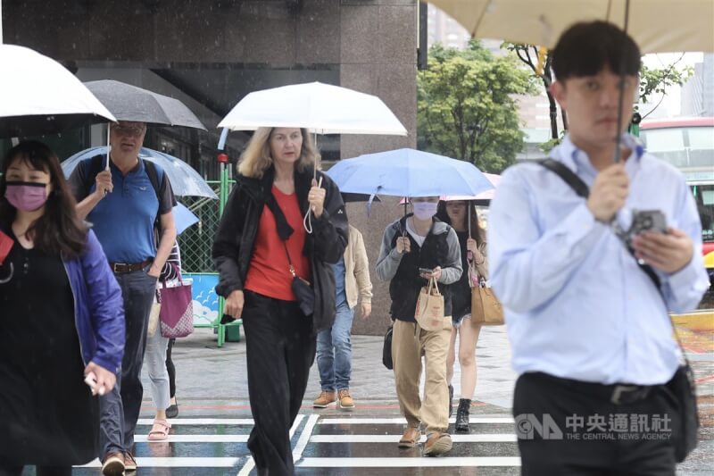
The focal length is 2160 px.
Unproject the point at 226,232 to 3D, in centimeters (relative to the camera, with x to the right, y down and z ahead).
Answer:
(-69, -3, 1141)

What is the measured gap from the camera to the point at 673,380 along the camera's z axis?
575cm

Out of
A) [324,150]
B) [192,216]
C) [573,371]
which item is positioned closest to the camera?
[573,371]

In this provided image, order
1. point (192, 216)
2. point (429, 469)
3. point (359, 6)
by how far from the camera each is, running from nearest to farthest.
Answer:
1. point (429, 469)
2. point (192, 216)
3. point (359, 6)

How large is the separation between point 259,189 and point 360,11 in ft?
66.6

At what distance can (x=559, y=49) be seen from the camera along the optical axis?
5.87m

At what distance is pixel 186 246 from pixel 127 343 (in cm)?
1581

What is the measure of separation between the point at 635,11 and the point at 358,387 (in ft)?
48.8

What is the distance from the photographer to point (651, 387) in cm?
557

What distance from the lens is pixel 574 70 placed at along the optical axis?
5.73 metres

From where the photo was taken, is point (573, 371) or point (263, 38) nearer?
point (573, 371)

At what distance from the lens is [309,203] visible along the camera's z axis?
11.5m

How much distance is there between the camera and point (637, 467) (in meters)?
5.57

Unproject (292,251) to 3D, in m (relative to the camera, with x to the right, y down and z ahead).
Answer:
(-0.34, 0.07, 11.38)

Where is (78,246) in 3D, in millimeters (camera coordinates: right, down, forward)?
(-1163, 37, 8992)

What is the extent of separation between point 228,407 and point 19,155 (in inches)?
407

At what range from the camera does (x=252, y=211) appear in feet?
37.1

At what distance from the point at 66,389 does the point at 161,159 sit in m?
11.1

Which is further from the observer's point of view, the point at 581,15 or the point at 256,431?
the point at 256,431

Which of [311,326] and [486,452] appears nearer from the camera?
[311,326]

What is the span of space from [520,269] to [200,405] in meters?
14.5

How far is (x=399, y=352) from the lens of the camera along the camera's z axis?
15.4 m

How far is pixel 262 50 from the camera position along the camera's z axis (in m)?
31.9
